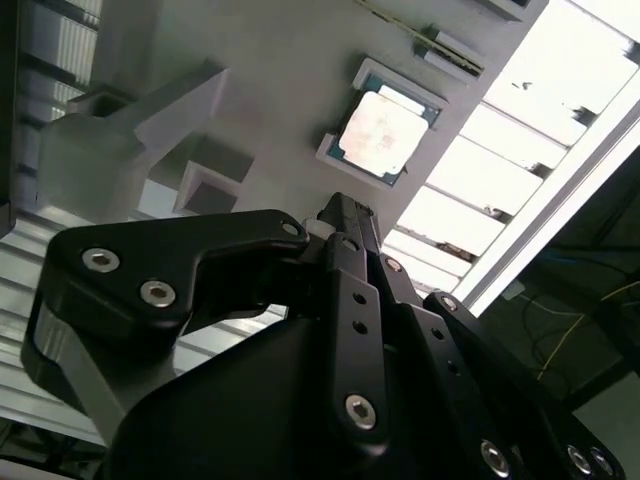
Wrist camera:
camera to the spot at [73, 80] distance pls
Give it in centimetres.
It's about 24.6 centimetres away.

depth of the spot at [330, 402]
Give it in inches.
I'd estimate 2.4 inches.

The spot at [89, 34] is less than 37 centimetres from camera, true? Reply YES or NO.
YES

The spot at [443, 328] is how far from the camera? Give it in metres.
Maybe 0.098 metres.

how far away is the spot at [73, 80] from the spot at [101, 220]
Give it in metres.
That's roughly 0.172 metres.

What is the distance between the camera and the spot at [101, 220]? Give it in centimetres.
I'd say 12.9 centimetres.

